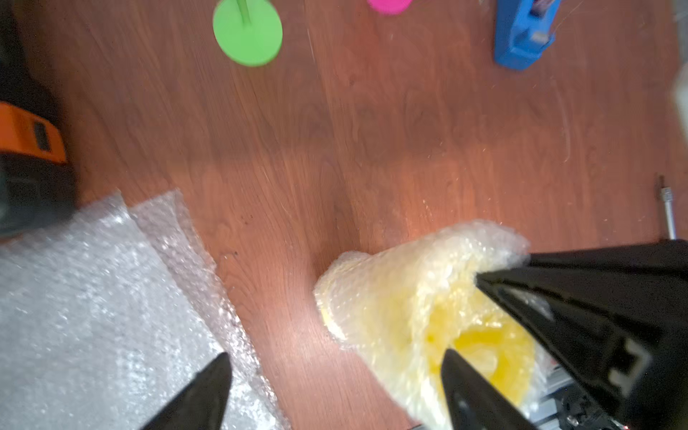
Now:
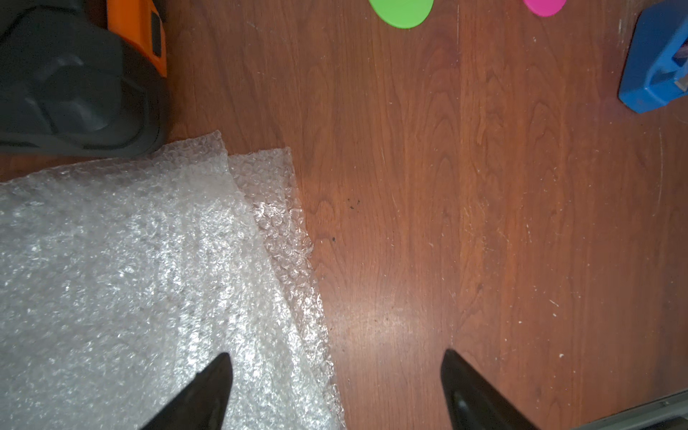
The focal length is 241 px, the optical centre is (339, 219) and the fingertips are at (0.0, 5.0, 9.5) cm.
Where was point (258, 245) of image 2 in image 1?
[163, 271]
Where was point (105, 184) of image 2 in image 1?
[33, 250]
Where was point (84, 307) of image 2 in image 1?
[40, 346]
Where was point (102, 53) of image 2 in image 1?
out of view
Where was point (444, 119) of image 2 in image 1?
[316, 129]
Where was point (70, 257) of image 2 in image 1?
[21, 310]
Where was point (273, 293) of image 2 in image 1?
[183, 308]
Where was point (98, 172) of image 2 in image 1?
[26, 243]
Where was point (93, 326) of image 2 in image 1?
[50, 359]
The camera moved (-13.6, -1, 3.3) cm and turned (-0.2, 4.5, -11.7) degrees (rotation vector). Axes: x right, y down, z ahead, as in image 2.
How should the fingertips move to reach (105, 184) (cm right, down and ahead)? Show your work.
In image 1: (33, 250)
Lens distortion: small
With the camera's turn undone = (33, 250) rotated by (0.2, -4.5, 11.7) degrees = (-22, 181)
Shift in x = -22 − 105 = -127 px
Pixels from centre = -22 − 339 = -361 px
Depth = (focal length × move right − pixels from centre × move ahead) / shift = (241 × (-13.6) − (-361) × 3.3) / (-127) = (-3277.6 − (-1191.3)) / (-127) = -2086.3 / (-127) = 16.4 cm
Right of the camera = (x − centre x) × depth / focal length = (105 − 339) × 16.4 / 241 = -15.9 cm
Down from the camera = (y − centre y) × depth / focal length = (184 − 219) × 16.4 / 241 = -2.4 cm
Offset = (right, down, depth) − fingertips = (-15.9, -2.4, 16.4) − (0.0, 5.0, 9.5) = (-15.9, -7.4, 6.9) cm
Between the fingers? no
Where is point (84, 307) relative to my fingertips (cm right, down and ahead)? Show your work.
In image 1: (40, 346)
Lens distortion: small
With the camera's turn undone = (40, 346) rotated by (0.2, -4.5, 11.7) degrees = (-36, 287)
Shift in x = -36 − 84 = -120 px
Pixels from centre = -36 − 339 = -375 px
Depth = (focal length × move right − pixels from centre × move ahead) / shift = (241 × (-13.6) − (-375) × 3.3) / (-120) = (-3277.6 − (-1237.5)) / (-120) = -2040.1 / (-120) = 17.0 cm
Right of the camera ≈ -18.1 cm
Down from the camera ≈ 5.8 cm
Offset = (right, down, depth) − fingertips = (-18.1, 5.8, 17.0) − (0.0, 5.0, 9.5) = (-18.1, 0.8, 7.5) cm
Between the fingers? no
